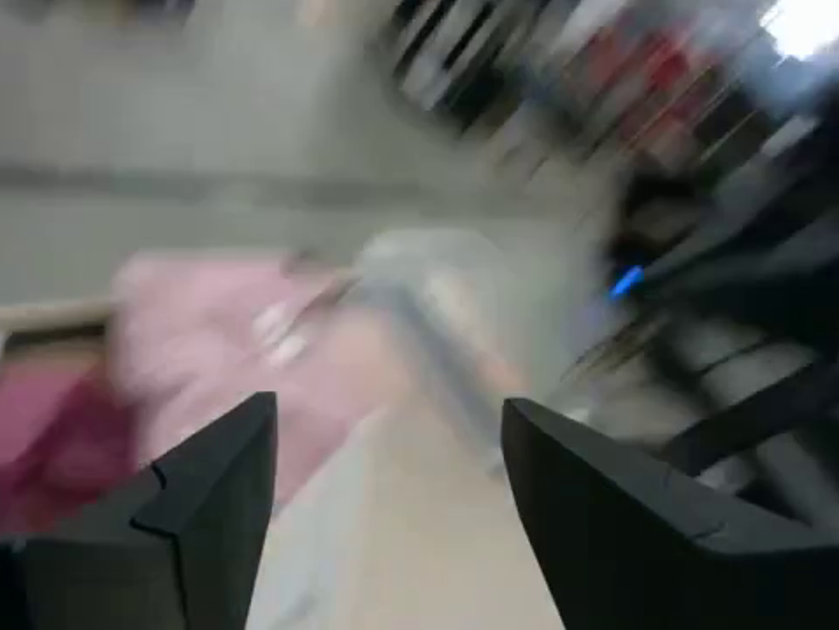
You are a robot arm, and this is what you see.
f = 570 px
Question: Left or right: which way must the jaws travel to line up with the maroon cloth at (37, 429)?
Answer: left

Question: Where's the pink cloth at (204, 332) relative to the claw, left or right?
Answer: Left, judging by the image.

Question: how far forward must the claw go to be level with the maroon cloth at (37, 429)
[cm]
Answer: 21.0 centimeters along the approach axis.

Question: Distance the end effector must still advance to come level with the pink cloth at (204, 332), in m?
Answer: The pink cloth at (204, 332): 0.357 meters.

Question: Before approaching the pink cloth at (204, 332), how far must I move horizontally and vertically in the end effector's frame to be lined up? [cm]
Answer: Move the gripper 12.8 centimeters left and 12.1 centimeters down.

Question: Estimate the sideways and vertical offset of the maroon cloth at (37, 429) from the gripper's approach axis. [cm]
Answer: Shift 20.0 centimeters left and 12.9 centimeters down.

